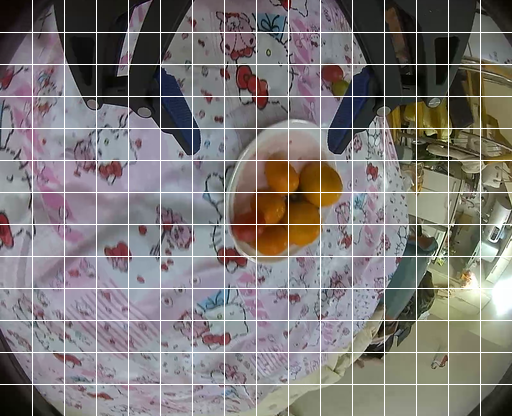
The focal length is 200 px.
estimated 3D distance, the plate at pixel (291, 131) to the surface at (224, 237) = 15.0 cm
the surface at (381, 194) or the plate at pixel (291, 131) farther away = The surface at (381, 194)
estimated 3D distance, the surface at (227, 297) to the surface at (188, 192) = 15.8 cm
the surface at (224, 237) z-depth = 22.8 cm
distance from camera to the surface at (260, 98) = 20.7 cm
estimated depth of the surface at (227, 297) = 25.4 cm
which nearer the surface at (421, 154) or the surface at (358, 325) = The surface at (358, 325)
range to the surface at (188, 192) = 19.2 cm
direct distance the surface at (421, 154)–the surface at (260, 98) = 234.0 cm
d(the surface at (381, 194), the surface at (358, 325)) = 48.8 cm
